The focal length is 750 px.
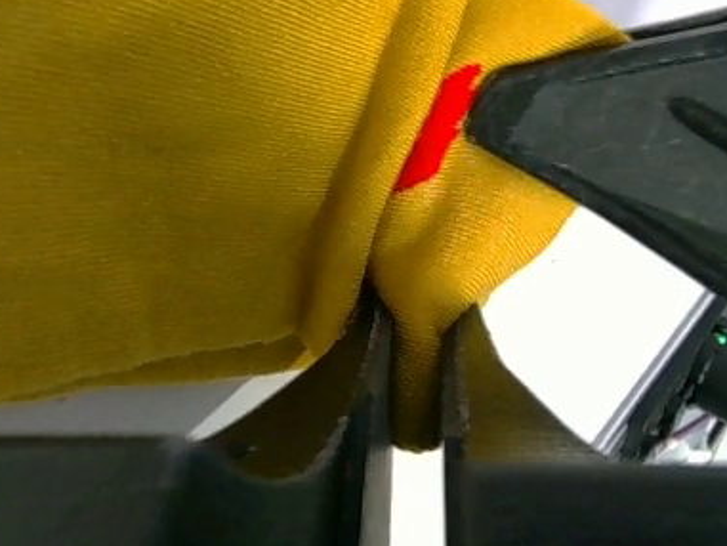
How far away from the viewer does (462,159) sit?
0.13 meters

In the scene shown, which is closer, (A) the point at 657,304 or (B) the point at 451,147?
(B) the point at 451,147

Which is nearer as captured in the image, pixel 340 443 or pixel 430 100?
pixel 340 443

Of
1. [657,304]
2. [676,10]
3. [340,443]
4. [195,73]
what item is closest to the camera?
[340,443]

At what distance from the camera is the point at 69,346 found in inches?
4.18

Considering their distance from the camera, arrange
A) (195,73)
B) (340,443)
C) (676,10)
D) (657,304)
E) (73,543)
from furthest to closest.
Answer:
(657,304) > (676,10) > (195,73) > (340,443) > (73,543)

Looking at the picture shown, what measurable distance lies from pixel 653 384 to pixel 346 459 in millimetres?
416

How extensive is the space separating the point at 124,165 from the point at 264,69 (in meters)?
0.02

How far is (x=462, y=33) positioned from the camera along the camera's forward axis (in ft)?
0.41

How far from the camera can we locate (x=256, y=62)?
10.6cm

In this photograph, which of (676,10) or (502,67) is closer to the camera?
(502,67)

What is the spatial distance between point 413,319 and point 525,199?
0.105ft

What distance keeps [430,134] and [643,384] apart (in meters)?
0.35

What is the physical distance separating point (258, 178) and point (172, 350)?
30 millimetres

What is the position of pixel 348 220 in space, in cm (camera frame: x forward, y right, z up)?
(13.0, -0.2, 0.9)

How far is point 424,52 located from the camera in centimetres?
12.2

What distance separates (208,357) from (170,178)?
0.123 feet

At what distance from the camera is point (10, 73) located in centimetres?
8.6

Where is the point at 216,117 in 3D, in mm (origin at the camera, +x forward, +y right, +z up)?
(107, -20, 22)

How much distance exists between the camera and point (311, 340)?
0.14 meters

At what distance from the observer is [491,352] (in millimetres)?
110

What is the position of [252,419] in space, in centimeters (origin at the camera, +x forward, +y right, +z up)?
(9.0, -1.2, -1.7)

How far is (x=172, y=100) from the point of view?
0.10 meters
